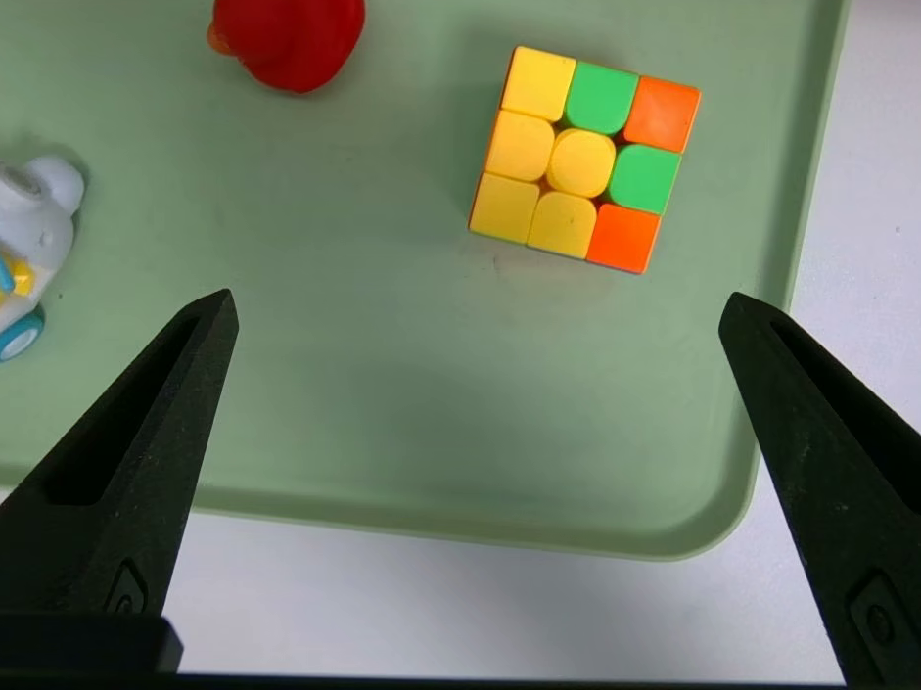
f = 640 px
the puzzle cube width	0.055 metres
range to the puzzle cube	0.183 metres
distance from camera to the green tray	0.261 metres
